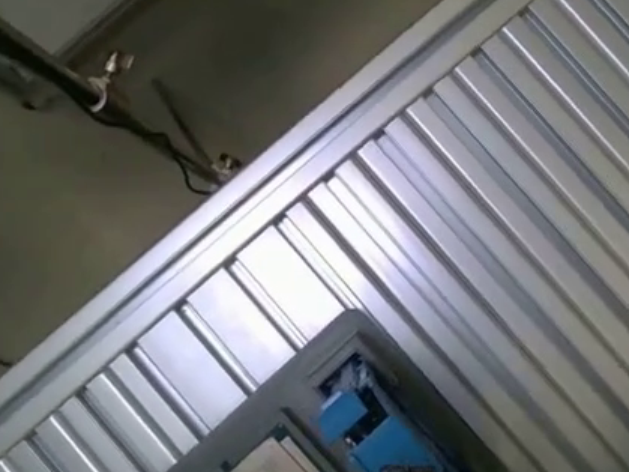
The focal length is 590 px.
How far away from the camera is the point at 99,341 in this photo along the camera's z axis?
1.203 feet

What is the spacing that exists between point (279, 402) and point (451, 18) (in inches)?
10.13

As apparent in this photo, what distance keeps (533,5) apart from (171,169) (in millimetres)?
973

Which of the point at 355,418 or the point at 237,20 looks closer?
the point at 355,418

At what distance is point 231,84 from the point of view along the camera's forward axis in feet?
4.079

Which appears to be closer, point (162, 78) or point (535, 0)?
point (535, 0)

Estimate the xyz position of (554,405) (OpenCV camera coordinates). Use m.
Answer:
(0.144, 0.101, 0.339)

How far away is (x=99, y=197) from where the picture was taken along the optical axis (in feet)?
4.086

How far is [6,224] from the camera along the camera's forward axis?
125.3cm

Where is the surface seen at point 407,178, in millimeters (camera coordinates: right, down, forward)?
(58, -36, 363)

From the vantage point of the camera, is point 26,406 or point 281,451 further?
point 26,406

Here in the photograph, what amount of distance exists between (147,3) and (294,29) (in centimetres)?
31.1

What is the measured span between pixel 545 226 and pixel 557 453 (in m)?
0.136

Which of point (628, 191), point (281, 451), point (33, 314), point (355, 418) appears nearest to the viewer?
point (355, 418)

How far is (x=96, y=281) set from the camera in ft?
4.027

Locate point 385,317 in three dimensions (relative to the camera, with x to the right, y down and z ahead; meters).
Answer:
(0.043, 0.049, 0.354)

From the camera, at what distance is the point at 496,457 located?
0.339 metres

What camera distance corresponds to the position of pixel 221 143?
123.3 centimetres

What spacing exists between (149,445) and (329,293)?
0.141 m

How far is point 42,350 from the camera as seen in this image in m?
0.367

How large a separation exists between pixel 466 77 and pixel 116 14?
3.261 ft

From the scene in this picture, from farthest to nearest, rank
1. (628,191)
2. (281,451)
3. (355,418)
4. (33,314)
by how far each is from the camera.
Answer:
(33,314) > (628,191) > (281,451) > (355,418)

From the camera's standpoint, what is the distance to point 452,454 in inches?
13.31
